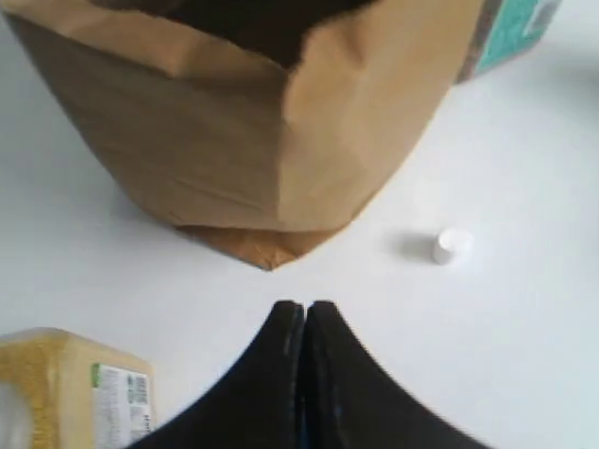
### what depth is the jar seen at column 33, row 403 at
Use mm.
212 mm

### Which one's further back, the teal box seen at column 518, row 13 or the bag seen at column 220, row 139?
The teal box

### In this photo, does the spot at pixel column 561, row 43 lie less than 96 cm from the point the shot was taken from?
Yes

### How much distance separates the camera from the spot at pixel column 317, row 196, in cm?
24.5 cm

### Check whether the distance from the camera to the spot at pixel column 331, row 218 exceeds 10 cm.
Yes

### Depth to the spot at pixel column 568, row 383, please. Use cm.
33.9 cm

